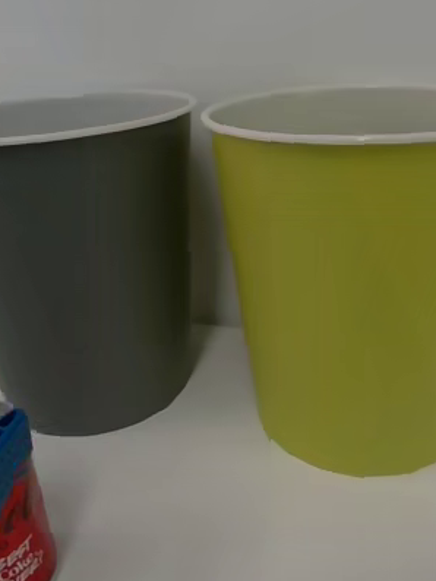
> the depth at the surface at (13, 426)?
14.5 cm.
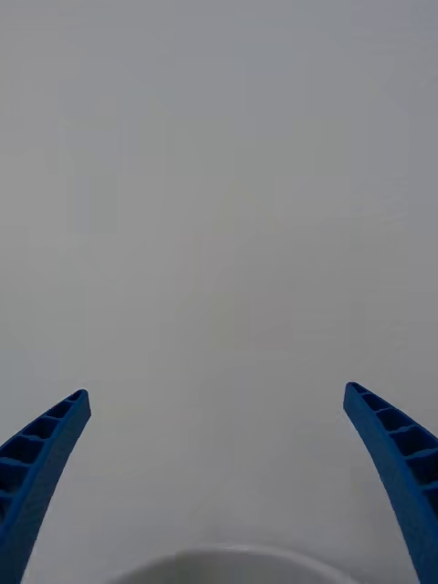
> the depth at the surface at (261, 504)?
22.6 cm.
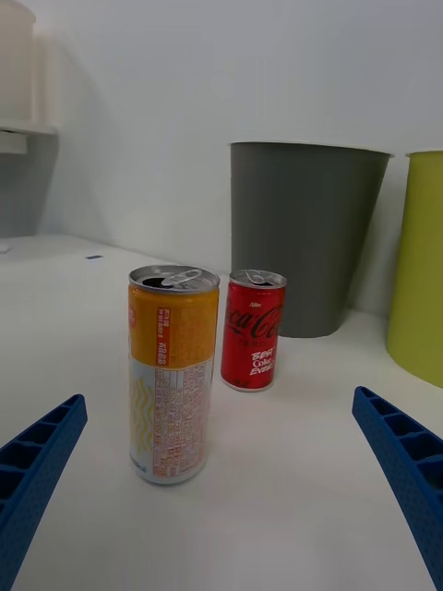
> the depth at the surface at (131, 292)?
19.6 cm.
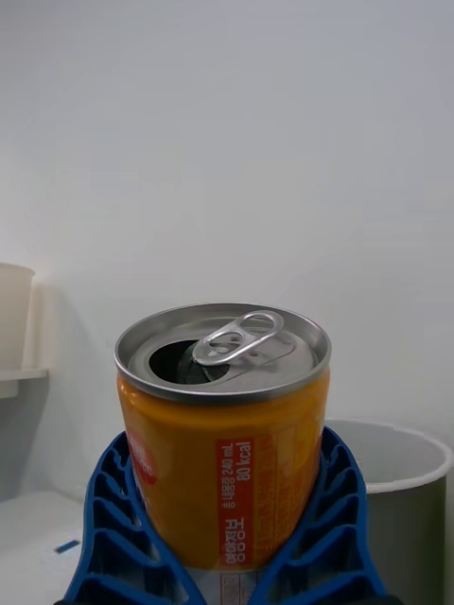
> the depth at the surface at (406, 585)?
24.1 cm.
